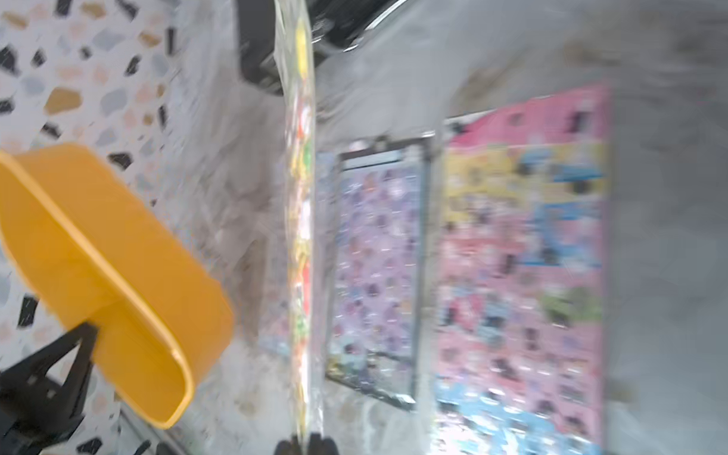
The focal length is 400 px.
**At what distance from the camera does the spot at (654,129) appear? Measure in centimeters. No need to be exact.**
22 centimeters

**depth from camera for the pink sheet @ (523,298)
Measure in centimeters. No need to be exact.**
25 centimeters

**If I drew a straight line from the pink sheet @ (523,298) to the spot at (240,168), how long would it be? Measure in centimeters. No need to be exact.**
37 centimeters

**how far the spot at (11,345) from the spot at (655,224)
Measure in centimeters. No need to be exact.**
85 centimeters

